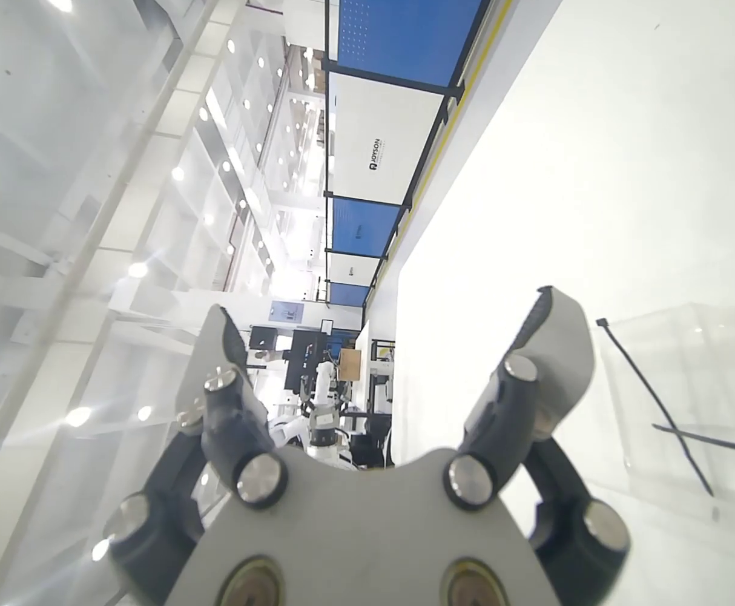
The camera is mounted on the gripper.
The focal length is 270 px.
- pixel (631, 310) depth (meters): 0.176
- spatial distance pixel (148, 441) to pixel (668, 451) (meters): 5.098
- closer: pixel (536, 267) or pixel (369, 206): pixel (536, 267)
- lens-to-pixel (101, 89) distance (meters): 2.671
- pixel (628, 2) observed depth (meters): 0.181
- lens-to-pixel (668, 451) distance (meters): 0.150
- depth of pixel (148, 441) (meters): 3.912
